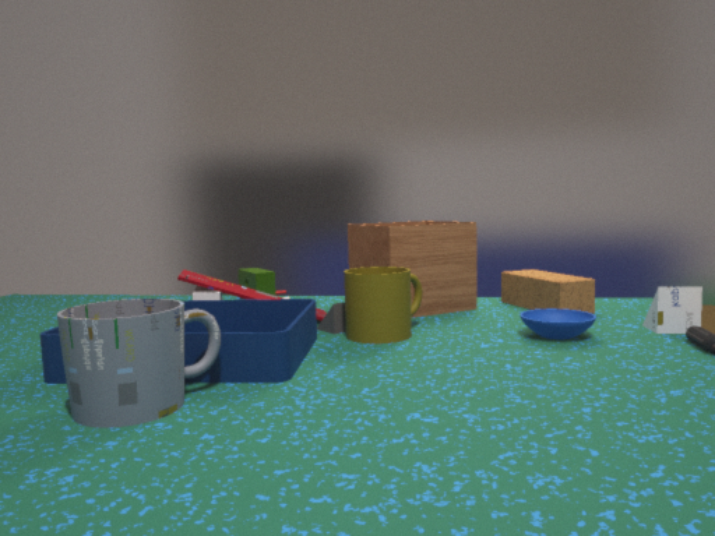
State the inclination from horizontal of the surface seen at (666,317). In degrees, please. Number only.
90
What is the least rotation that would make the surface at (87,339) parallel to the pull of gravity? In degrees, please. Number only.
2
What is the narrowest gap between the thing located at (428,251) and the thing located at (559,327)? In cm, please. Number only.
14.5
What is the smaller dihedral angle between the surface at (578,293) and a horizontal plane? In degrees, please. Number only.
90
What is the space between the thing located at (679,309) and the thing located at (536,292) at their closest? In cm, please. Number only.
8.5
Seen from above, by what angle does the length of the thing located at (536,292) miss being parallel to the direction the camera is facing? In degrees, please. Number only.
20
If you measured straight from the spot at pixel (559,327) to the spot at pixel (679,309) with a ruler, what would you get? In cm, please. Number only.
15.1
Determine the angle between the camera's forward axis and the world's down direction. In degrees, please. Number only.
84
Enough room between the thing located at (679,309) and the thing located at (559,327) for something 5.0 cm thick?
Yes.
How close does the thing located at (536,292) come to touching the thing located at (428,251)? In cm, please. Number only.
6.2
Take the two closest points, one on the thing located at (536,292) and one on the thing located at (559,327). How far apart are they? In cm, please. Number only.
7.0
